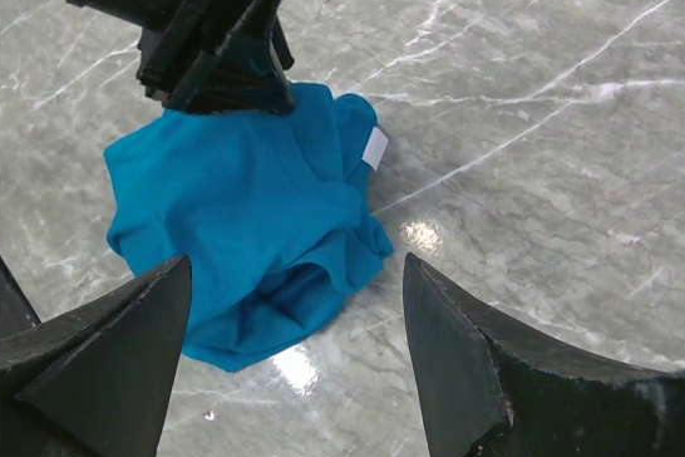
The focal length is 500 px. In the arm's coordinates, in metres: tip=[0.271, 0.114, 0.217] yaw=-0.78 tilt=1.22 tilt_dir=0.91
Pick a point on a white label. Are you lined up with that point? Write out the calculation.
White label: pixel (375, 146)
Spot straight below the gripper: (404, 326)
Error right in the image ≈ -0.008 m
Error up in the image ≈ 0.122 m
Image right, in the arm's axes = (cos(yaw), sin(yaw)) = (cos(-0.78), sin(-0.78)) = (0.711, -0.703)
Image up, in the arm's axes = (-sin(yaw), cos(yaw)) = (0.703, 0.711)
Move = error right * image right + error up * image up = -0.008 * (0.711, -0.703) + 0.122 * (0.703, 0.711) = (0.080, 0.092) m
Target = tip + move = (0.271, 0.114) + (0.080, 0.092) = (0.351, 0.206) m
Distance to move = sqrt(0.080^2 + 0.092^2) = 0.122 m
Lined up (within 0.02 m)? 0.122 >= 0.02, so no
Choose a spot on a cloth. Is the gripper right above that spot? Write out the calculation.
Cloth: pixel (254, 193)
Spot straight below the gripper: (404, 326)
Error right in the image ≈ -0.078 m
Error up in the image ≈ 0.077 m
Image right, in the arm's axes = (cos(yaw), sin(yaw)) = (cos(-0.78), sin(-0.78)) = (0.711, -0.703)
Image up, in the arm's axes = (-sin(yaw), cos(yaw)) = (0.703, 0.711)
Move = error right * image right + error up * image up = -0.078 * (0.711, -0.703) + 0.077 * (0.703, 0.711) = (-0.001, 0.110) m
Target = tip + move = (0.271, 0.114) + (-0.001, 0.110) = (0.270, 0.224) m
Distance to move = sqrt((-0.001)^2 + 0.110^2) = 0.110 m
Lined up (within 0.02 m)? 0.110 >= 0.02, so no
